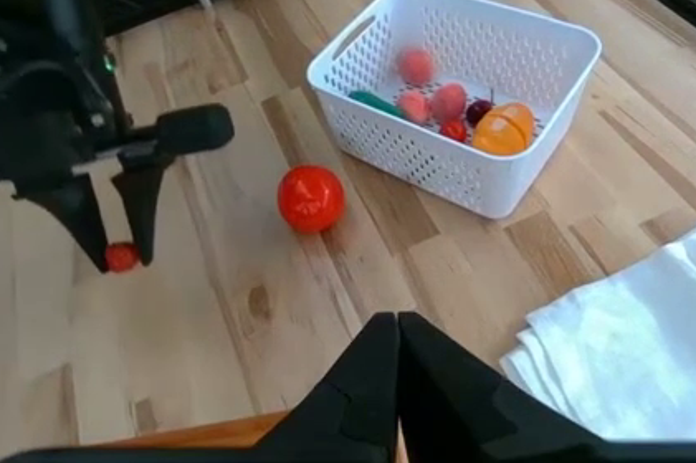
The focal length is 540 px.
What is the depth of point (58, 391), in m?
0.409
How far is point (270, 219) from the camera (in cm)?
46.7
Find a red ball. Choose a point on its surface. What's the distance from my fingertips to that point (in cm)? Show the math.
Where the fingertips would meet: at (403, 333), depth ≈ 10.9 cm
Red ball: at (309, 189), depth ≈ 42.5 cm
Forward = object depth - fingertip depth = 42.5 - 10.9 = 31.6 cm
Right of the fingertips ≈ -4.3 cm
Down from the fingertips ≈ -6.0 cm
Total distance = √(forward² + right² + down²) = √(31.6² + (-4.3)² + (-6.0)²) = 32.5 cm
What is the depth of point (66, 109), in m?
0.291
